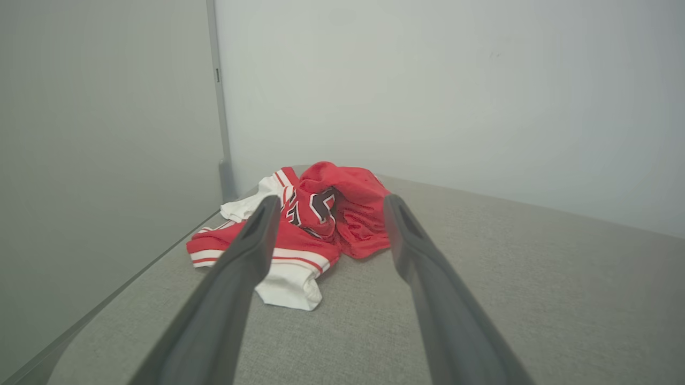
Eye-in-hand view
[request] Estimate the camera's range to the garment at (343, 213). (Unit: cm)
[reply] 32.5 cm
[request] Please tell me the depth of the point at (568, 316) as seen from the camera. (Unit: cm)
[reply] 24.8 cm
[request] I'd like the distance from the camera to the point at (207, 161). (Unit: cm)
[reply] 79.9 cm
[request] What is the depth value of the point at (564, 162) (cm)?
[reply] 57.3 cm
[request] The point at (395, 281) and the point at (447, 83): how much farther off is the second one (cm)?
[reply] 31.1 cm
[request] how far away is the point at (447, 83) from the garment at (343, 213)
(Unit: cm)
[reply] 44.7 cm
[request] Please tell me the depth of the point at (446, 47) as seen from the camera. (Unit: cm)
[reply] 56.6 cm
